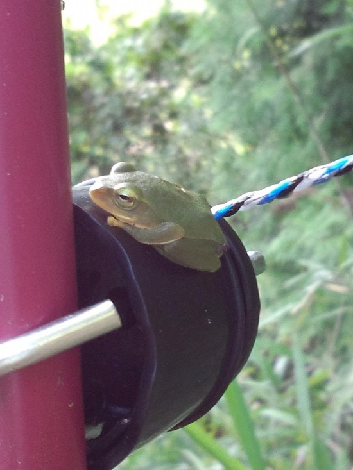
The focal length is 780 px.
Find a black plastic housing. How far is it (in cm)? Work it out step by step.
Position in the image: (156, 334)
Edge pixels: (148, 440), (162, 255)
Apparent span = sqrt((162 - 148)**2 + (440 - 255)**2) = 186 px
True span ~ 5.2 cm
Depth = focal length * true span / apparent span = 780 * 5.2 / 186 = 21.8 cm
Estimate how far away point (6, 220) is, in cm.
19.5
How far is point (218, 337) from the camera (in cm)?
23.3
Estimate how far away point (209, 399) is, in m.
0.244
